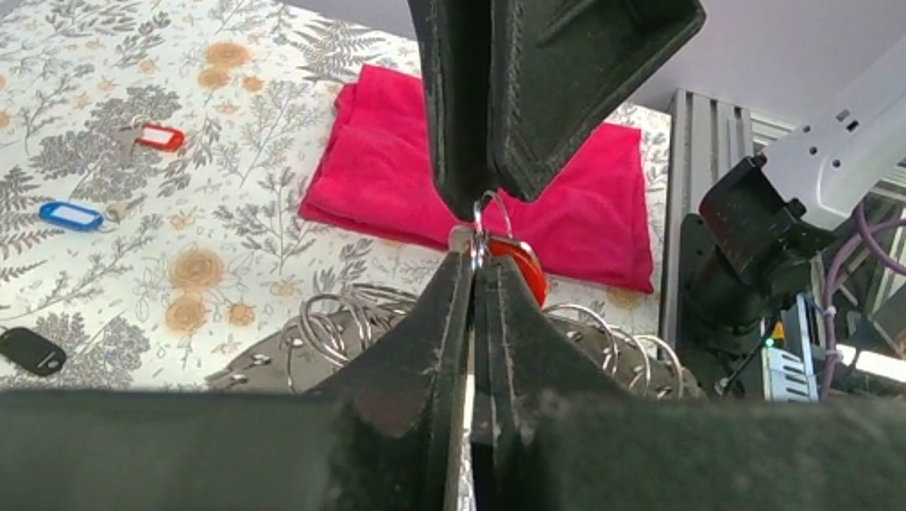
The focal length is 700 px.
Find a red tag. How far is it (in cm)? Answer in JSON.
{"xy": [167, 138], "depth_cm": 62.9}
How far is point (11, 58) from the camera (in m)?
0.667
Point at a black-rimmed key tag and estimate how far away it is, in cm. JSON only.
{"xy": [36, 354], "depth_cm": 46.6}
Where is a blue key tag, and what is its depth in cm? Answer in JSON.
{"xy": [72, 217], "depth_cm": 54.8}
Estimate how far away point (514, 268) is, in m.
0.134
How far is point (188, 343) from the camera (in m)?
0.496
